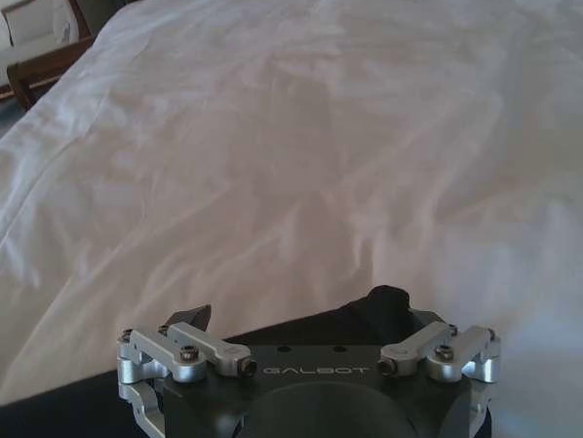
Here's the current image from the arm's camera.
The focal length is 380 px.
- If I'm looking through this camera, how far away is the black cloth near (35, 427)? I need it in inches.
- around 9.2 in
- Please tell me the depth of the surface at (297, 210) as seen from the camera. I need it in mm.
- around 349 mm
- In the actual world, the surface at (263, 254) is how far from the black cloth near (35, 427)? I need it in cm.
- around 19.1 cm
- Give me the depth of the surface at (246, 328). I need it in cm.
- around 26.7 cm
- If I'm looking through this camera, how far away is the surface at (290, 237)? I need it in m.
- around 0.325 m
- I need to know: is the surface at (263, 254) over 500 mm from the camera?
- no
